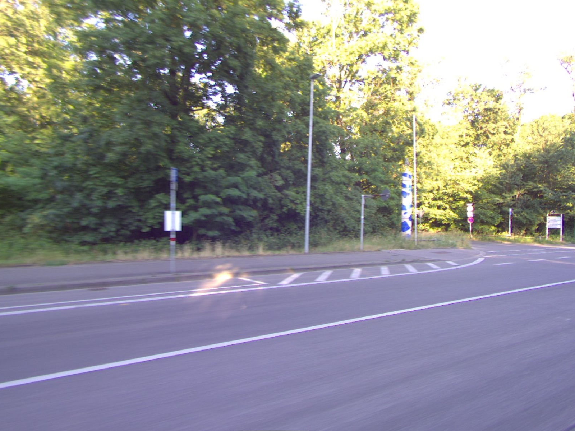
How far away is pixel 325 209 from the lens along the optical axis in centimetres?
2346

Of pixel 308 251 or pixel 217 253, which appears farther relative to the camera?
pixel 308 251

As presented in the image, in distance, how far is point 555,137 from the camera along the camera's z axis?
32457mm

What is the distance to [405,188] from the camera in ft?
81.4

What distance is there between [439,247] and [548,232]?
20561mm

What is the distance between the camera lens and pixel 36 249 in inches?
479

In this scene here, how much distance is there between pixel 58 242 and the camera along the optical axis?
45.5 feet

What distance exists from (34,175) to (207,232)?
7864 mm

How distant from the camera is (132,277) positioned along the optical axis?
9.82 metres

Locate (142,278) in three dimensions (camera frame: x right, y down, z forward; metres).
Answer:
(-4.15, 1.72, 9.94)

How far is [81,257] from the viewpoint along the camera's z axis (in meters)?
12.3

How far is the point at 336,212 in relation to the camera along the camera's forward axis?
2235 cm

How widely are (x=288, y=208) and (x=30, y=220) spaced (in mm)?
12237

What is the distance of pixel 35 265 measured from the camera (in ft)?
35.2

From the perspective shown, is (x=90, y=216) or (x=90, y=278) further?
(x=90, y=216)

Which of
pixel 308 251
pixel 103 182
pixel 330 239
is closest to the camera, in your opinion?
pixel 103 182

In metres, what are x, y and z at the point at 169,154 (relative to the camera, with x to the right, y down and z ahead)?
(-5.07, -2.52, 15.03)

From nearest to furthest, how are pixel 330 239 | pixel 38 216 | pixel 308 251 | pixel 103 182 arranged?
pixel 38 216 → pixel 103 182 → pixel 308 251 → pixel 330 239

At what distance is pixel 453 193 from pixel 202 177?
31186mm

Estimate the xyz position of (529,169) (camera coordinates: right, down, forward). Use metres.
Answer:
(25.33, -4.65, 37.91)

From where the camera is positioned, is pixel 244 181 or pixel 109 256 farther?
pixel 244 181

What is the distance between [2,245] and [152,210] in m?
5.28

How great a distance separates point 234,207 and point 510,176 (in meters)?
31.0
